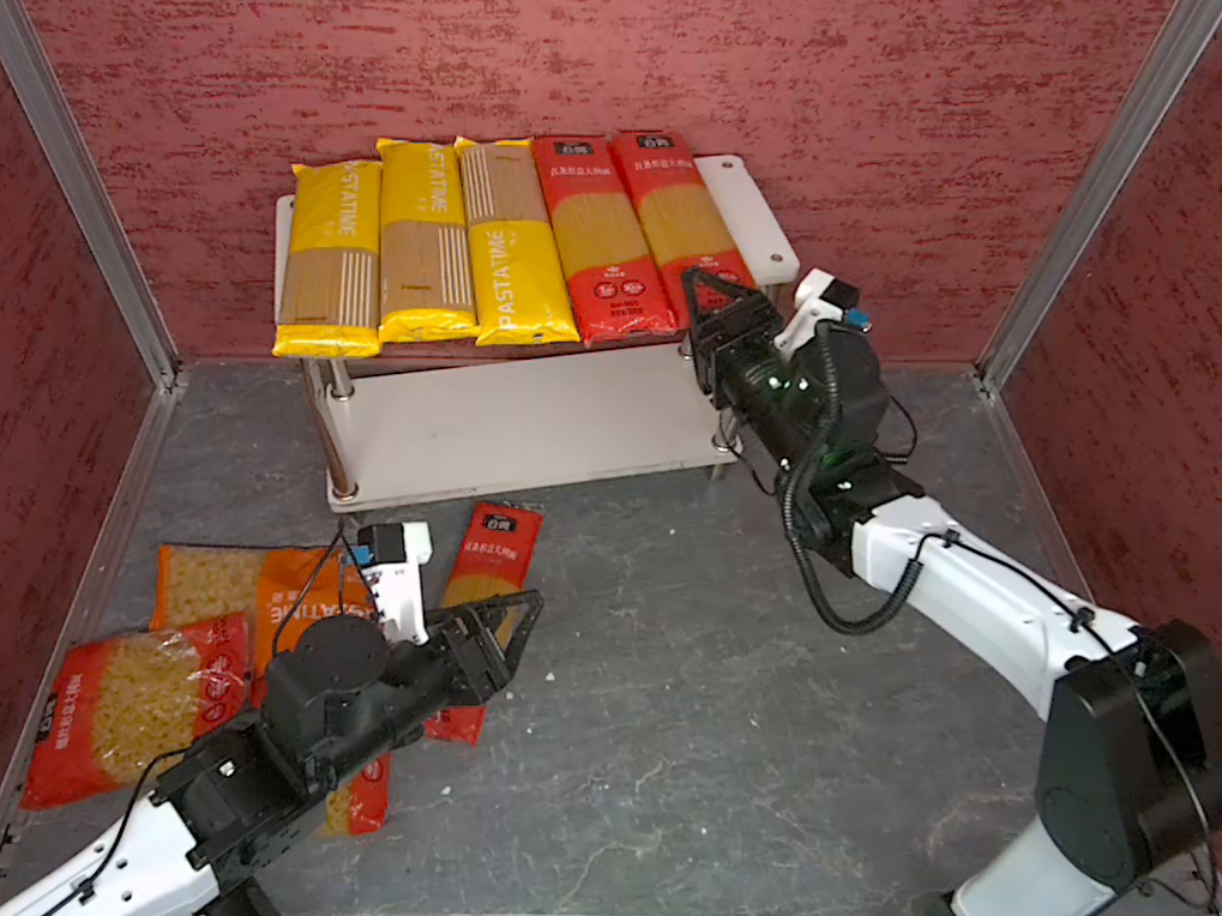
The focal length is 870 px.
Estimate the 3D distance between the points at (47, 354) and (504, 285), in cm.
57.2
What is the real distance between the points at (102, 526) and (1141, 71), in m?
1.321
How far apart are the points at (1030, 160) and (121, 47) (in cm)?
102.5
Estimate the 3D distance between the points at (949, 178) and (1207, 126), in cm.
24.4
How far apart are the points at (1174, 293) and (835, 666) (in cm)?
53.9
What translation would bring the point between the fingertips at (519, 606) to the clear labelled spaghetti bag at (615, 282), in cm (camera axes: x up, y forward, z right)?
27.9, 7.2, 8.5
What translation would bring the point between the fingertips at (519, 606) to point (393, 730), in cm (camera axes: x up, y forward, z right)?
-6.6, -11.0, -8.4
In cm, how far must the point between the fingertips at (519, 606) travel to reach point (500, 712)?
25.1
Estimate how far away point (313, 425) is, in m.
0.899
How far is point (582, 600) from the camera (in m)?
1.002
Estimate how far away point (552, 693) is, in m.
0.929
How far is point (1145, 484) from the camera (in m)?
0.973
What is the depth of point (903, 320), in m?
1.200
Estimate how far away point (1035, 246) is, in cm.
111.4
